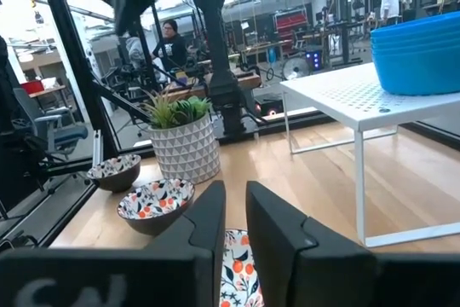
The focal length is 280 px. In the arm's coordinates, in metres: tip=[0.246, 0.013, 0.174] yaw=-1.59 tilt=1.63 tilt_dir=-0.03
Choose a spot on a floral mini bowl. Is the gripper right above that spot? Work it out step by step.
Floral mini bowl: at (240, 294)
Where the gripper would land: below the picture
Offset right in the picture ~ -0.013 m
Offset up in the picture ~ 0.131 m
Picture right, in the arm's axes = (cos(yaw), sin(yaw)) = (cos(-1.59), sin(-1.59)) = (-0.019, -1.000)
Picture up, in the arm's axes = (-sin(yaw), cos(yaw)) = (1.000, -0.019)
Move = offset right * picture right + offset up * picture up = -0.013 * (-0.019, -1.000) + 0.131 * (1.000, -0.019) = (0.131, 0.011) m
Target = tip + move = (0.246, 0.013) + (0.131, 0.011) = (0.377, 0.024) m
Distance to move = sqrt(0.131**2 + 0.011**2) = 0.131 m
Lined up (within 0.02 m)? 0.131 >= 0.02, so no
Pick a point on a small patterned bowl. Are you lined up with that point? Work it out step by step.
Small patterned bowl: at (152, 207)
Where the gripper would land: below the picture
Offset right in the picture ~ -0.141 m
Offset up in the picture ~ 0.330 m
Picture right, in the arm's axes = (cos(yaw), sin(yaw)) = (cos(-1.59), sin(-1.59)) = (-0.019, -1.000)
Picture up, in the arm's axes = (-sin(yaw), cos(yaw)) = (1.000, -0.019)
Move = offset right * picture right + offset up * picture up = -0.141 * (-0.019, -1.000) + 0.330 * (1.000, -0.019) = (0.333, 0.135) m
Target = tip + move = (0.246, 0.013) + (0.333, 0.135) = (0.579, 0.148) m
Distance to move = sqrt(0.333**2 + 0.135**2) = 0.359 m
Lined up (within 0.02 m)? 0.359 >= 0.02, so no
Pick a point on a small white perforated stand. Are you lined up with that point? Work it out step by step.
Small white perforated stand: at (342, 92)
Where the gripper would land: below the picture
Offset right in the picture ~ 0.179 m
Offset up in the picture ~ 0.296 m
Picture right, in the arm's axes = (cos(yaw), sin(yaw)) = (cos(-1.59), sin(-1.59)) = (-0.019, -1.000)
Picture up, in the arm's axes = (-sin(yaw), cos(yaw)) = (1.000, -0.019)
Move = offset right * picture right + offset up * picture up = 0.179 * (-0.019, -1.000) + 0.296 * (1.000, -0.019) = (0.293, -0.185) m
Target = tip + move = (0.246, 0.013) + (0.293, -0.185) = (0.539, -0.172) m
Distance to move = sqrt(0.293**2 + (-0.185)**2) = 0.347 m
Lined up (within 0.02 m)? 0.347 >= 0.02, so no
